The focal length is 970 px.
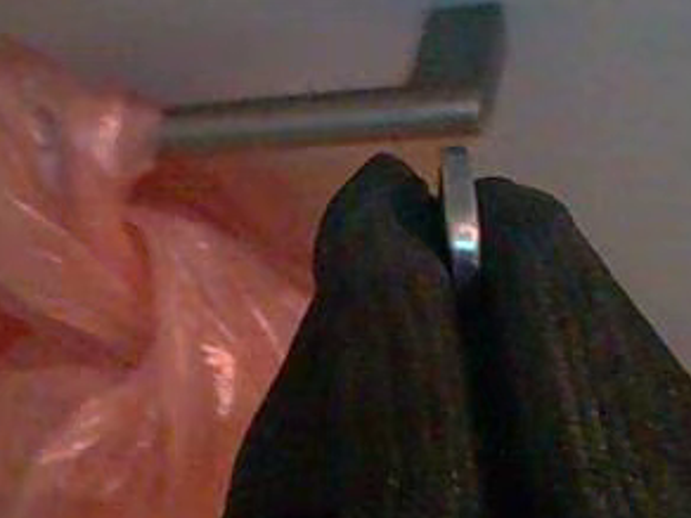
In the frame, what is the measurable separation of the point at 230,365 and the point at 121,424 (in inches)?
0.98

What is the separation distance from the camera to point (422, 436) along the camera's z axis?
0.208 feet

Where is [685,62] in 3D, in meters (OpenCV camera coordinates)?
(0.064, -0.037, 0.177)

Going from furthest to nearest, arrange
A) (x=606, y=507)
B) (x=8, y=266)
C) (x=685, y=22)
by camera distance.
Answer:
(x=8, y=266), (x=685, y=22), (x=606, y=507)

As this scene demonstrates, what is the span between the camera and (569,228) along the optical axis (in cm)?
8.2

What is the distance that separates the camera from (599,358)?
69 mm

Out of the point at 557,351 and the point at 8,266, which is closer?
the point at 557,351

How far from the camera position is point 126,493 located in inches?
7.99

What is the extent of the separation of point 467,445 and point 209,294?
0.481 feet

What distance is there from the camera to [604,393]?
0.217 ft

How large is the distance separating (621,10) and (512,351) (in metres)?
0.12

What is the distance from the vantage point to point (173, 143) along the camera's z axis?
0.20 metres

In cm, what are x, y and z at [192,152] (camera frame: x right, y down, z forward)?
(-3.3, -2.3, 20.2)

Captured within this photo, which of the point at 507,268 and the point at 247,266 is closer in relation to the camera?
the point at 507,268

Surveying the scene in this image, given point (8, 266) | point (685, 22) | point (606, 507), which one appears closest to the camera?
point (606, 507)

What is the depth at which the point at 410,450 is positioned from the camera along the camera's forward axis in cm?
6.2

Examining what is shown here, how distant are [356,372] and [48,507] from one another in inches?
6.29

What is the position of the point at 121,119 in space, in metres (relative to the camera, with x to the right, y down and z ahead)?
(-0.047, -0.029, 0.200)

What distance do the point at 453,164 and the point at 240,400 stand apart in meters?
0.13

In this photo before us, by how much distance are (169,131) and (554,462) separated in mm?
153

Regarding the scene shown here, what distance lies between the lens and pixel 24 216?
203mm

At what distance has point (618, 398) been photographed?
0.217ft

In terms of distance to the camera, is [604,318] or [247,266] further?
[247,266]
